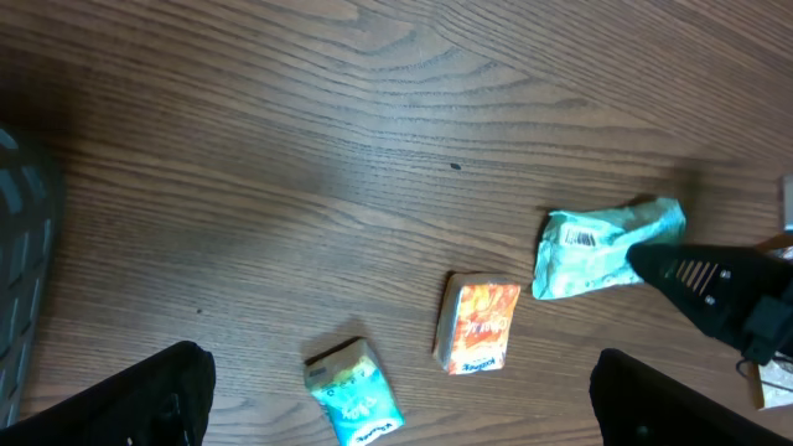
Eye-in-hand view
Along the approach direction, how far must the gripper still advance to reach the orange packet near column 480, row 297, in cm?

17.2

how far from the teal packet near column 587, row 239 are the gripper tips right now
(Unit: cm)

26.0

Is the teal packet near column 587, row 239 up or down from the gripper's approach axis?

down

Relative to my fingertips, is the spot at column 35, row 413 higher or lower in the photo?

lower

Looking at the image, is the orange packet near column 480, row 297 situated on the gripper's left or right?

right

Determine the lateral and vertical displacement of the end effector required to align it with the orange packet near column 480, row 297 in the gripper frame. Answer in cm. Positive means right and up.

[6.1, -10.7]

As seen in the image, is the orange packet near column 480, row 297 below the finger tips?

no

